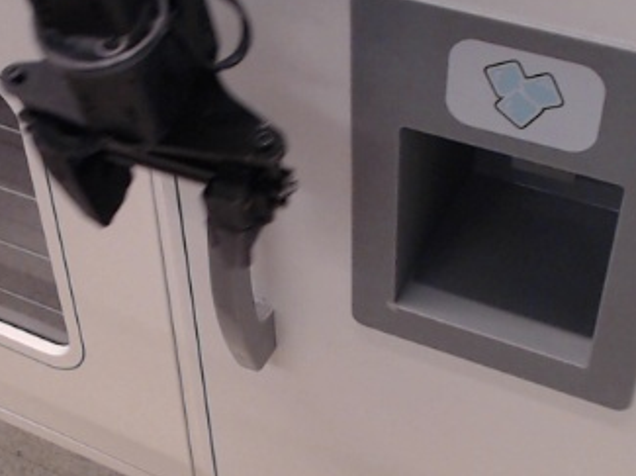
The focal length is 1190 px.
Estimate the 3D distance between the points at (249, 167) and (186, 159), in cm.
2.6
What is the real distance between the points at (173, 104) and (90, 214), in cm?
7.9
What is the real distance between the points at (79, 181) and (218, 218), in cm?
5.7
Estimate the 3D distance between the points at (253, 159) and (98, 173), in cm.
8.4
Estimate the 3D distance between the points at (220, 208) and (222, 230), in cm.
1.5
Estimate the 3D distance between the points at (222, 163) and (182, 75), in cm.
3.0
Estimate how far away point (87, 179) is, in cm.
42.4
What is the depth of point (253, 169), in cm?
38.5
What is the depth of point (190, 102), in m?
0.383
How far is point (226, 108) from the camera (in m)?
0.380
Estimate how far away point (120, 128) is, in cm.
37.6
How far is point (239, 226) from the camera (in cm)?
39.4
